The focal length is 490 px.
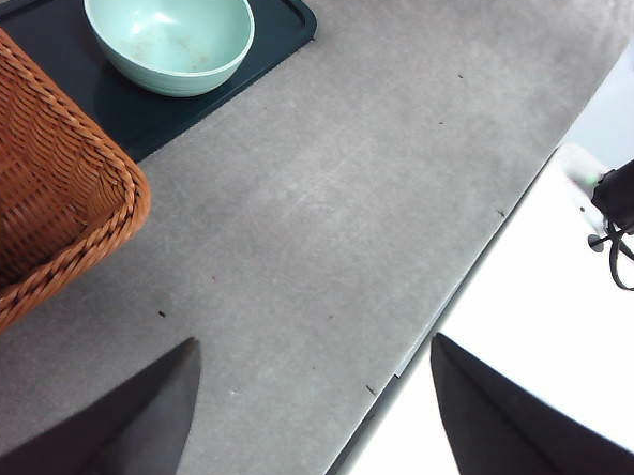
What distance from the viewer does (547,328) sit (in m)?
0.424

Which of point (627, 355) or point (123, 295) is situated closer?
point (123, 295)

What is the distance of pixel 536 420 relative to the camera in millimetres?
81

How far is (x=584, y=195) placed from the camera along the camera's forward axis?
503 mm

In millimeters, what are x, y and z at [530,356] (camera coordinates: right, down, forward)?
(178, 99, 407)

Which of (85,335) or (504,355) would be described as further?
(504,355)

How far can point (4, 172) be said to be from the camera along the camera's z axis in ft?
1.073

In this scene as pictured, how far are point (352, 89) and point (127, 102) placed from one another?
0.204 meters

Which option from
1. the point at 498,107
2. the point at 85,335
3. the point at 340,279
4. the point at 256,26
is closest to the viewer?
the point at 85,335

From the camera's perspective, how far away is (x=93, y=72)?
383mm

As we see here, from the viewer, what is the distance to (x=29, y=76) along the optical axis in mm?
299

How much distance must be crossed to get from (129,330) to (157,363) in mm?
236

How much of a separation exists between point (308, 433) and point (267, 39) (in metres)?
0.342

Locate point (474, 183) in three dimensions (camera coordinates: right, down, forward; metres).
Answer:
(0.152, -0.052, 0.467)

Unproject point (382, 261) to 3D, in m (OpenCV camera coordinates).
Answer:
(0.055, 0.020, 0.402)

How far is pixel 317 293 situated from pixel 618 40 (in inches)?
22.66

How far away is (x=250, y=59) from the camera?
0.436m

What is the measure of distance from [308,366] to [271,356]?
2.8cm

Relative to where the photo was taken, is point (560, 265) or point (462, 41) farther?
point (462, 41)

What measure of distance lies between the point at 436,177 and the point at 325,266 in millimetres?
151

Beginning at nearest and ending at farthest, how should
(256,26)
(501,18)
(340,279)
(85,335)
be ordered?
(85,335) < (340,279) < (256,26) < (501,18)

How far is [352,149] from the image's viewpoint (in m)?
0.438

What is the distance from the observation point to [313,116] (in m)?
0.438
